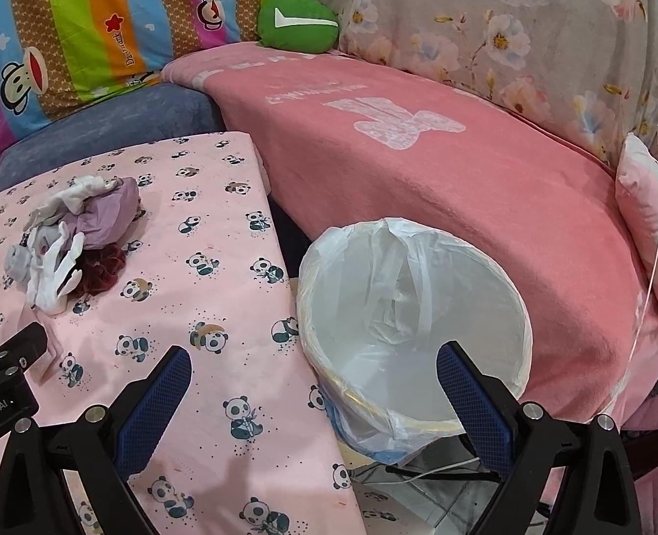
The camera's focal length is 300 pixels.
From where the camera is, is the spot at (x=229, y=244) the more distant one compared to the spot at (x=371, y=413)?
yes
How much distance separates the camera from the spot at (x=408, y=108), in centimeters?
58.8
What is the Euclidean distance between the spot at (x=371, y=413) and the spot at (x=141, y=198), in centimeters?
39.2
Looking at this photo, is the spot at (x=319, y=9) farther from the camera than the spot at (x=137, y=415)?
yes
